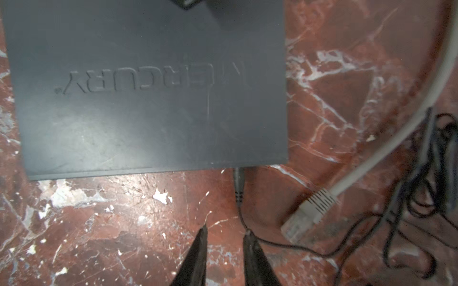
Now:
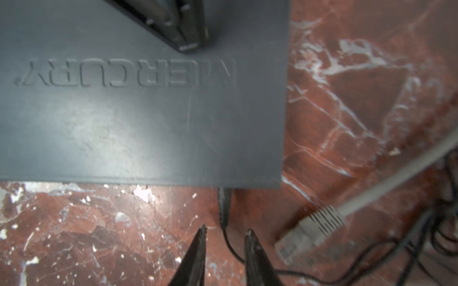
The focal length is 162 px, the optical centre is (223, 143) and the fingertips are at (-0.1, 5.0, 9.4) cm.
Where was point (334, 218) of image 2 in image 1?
[328, 198]
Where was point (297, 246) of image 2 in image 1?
[299, 226]
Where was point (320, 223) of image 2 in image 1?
[316, 204]
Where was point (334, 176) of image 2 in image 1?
[324, 163]
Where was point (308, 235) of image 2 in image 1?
[308, 216]
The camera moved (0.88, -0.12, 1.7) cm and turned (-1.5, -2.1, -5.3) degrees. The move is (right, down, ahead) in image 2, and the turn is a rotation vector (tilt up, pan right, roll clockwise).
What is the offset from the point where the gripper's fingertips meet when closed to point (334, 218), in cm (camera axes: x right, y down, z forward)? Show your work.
In image 1: (328, 198)
Lens distortion: small
Corrected for the turn = (328, 198) rotated by (1.5, 2.1, 5.3) degrees = (330, 204)
Shift in y = 204 - 218 = -14 px
Pixels from centre = 204 - 143 = 61 px
Depth = (focal length * move down - pixels from centre * move ahead) / shift = (162 * (-0.12) - 61 * 1.7) / (-14) = (-19.44 - 103.7) / (-14) = -123.14 / (-14) = 8.8 cm
Right of the camera: about 6.1 cm
Down from the camera: about 3.8 cm
Offset = (right, down, depth) - fingertips = (6.1, 3.8, 8.8) - (-0.1, 5.0, 9.4) = (6.2, -1.2, -0.6) cm
Between the fingers? no
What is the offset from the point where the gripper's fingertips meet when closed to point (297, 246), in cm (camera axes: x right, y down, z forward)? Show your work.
In image 1: (299, 226)
Lens distortion: small, but non-square pixels can throw off triangulation
Depth by eye: about 9.9 cm
Right of the camera: about 4.5 cm
Down from the camera: about 5.8 cm
Offset = (right, down, depth) - fingertips = (4.5, 5.8, 9.9) - (-0.1, 5.0, 9.4) = (4.6, 0.8, 0.5) cm
Between the fingers? maybe
